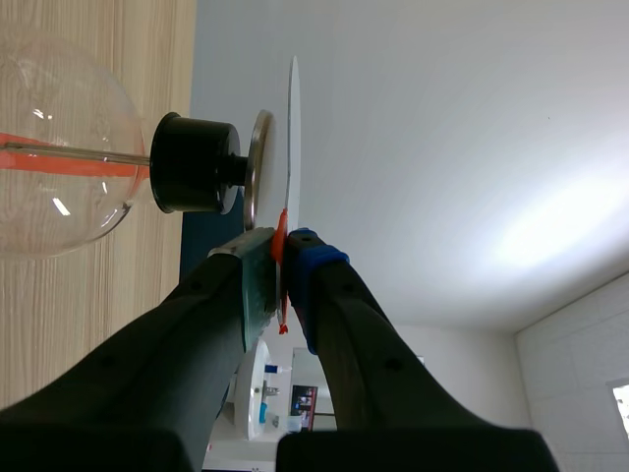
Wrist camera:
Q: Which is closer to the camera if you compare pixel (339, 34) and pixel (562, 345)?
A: Pixel (339, 34)
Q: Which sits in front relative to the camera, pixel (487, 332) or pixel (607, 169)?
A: Pixel (607, 169)
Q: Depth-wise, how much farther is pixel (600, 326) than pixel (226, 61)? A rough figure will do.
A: Approx. 1.0 meters
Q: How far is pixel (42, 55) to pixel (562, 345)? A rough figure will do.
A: Approx. 2.7 meters
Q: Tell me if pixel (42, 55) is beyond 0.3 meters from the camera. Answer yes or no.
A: No
